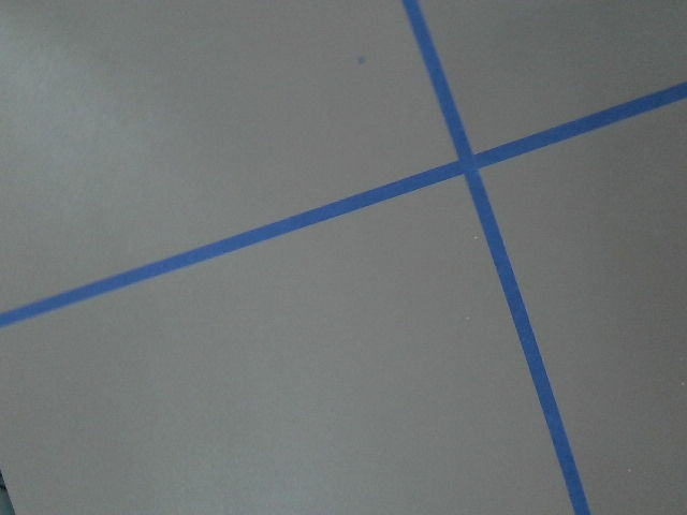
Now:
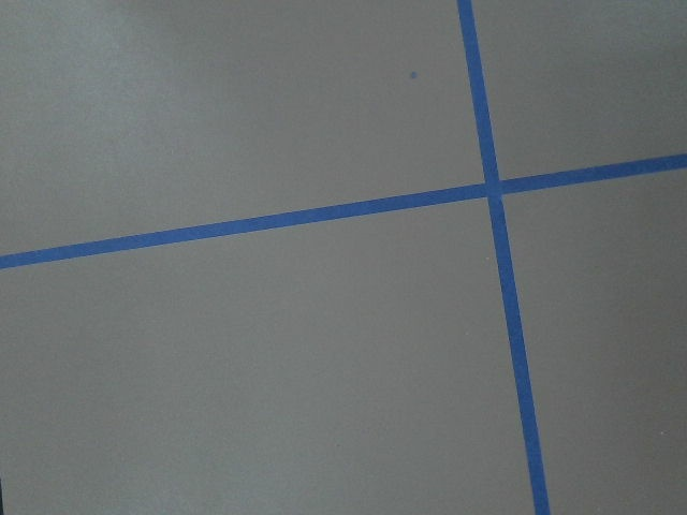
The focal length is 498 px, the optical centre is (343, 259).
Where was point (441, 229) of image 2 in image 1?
[422, 215]
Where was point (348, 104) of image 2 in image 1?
[304, 103]
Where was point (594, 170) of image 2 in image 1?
[569, 126]
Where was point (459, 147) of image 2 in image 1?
[426, 127]
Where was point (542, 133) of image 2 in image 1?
[509, 97]
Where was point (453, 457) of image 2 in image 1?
[475, 444]
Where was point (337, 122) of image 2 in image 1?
[296, 124]
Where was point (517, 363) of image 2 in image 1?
[524, 338]
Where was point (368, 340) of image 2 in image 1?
[368, 342]
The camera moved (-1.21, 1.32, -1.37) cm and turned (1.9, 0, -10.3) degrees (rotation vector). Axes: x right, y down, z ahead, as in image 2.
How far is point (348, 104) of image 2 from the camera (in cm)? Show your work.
Same point in image 1: (304, 103)
Lens distortion: small
Corrected for the turn = (304, 103) rotated by (-1.9, 0, 10.3) degrees = (331, 116)
Shift in x = 331 - 348 = -17 px
Pixels from centre = 331 - 343 = -12 px
Depth = (focal length · move right - pixels from centre · move ahead) / shift = (498 · (-1.21) - (-12) · (-1.37)) / (-17) = (-602.58 - 16.44) / (-17) = -619.02 / (-17) = 36.4 cm
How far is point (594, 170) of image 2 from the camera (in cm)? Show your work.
Same point in image 1: (569, 126)
Lens distortion: small
Corrected for the turn = (569, 126) rotated by (-1.9, 0, 10.3) degrees = (586, 186)
Shift in y = 186 - 170 = 16 px
Pixels from centre = 186 - 259 = -73 px
Depth = (focal length · move down - pixels from centre · move ahead) / shift = (498 · 1.32 - (-73) · (-1.37)) / 16 = (657.36 - 100.01) / 16 = 557.35 / 16 = 34.8 cm
